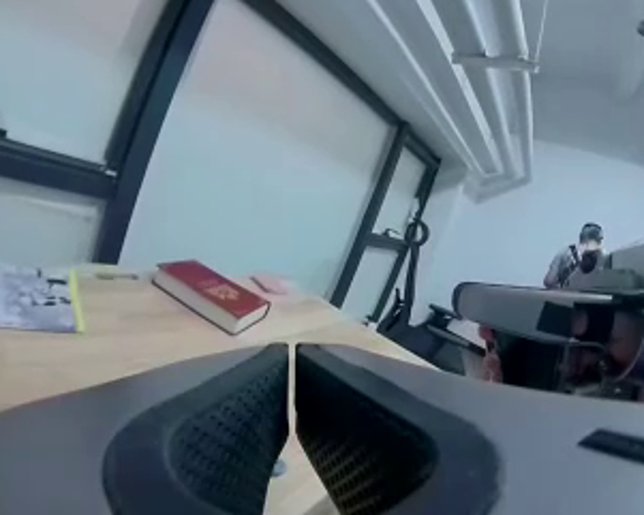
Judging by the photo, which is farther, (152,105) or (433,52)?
(433,52)

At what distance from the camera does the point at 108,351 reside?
1.626 ft

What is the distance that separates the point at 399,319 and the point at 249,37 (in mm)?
1758

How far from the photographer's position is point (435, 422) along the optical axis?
2.82 inches

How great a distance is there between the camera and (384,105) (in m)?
1.978

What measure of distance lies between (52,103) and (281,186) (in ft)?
3.626

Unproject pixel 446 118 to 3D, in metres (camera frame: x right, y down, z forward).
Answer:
(0.903, -0.952, 2.091)

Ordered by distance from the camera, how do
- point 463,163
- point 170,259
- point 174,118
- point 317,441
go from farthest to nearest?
point 463,163 → point 170,259 → point 174,118 → point 317,441

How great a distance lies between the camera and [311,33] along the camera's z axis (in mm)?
1278

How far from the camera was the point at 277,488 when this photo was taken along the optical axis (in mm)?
409

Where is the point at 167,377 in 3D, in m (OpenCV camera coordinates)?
(-0.044, 0.037, 0.088)

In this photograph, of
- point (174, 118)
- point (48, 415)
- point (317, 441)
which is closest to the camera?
point (48, 415)

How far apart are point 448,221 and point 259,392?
317.8cm

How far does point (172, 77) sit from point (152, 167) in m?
0.345

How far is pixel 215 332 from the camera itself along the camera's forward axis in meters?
0.723

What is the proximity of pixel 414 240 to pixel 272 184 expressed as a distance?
37.76 inches

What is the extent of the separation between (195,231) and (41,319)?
0.926 m

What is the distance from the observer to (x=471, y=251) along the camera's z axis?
360.1 cm

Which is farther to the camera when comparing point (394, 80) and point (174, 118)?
point (394, 80)

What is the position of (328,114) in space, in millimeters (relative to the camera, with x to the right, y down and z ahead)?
(46, -788, 1666)

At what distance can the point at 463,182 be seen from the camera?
2955 mm

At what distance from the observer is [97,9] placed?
66.1cm

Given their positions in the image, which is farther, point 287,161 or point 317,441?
point 287,161
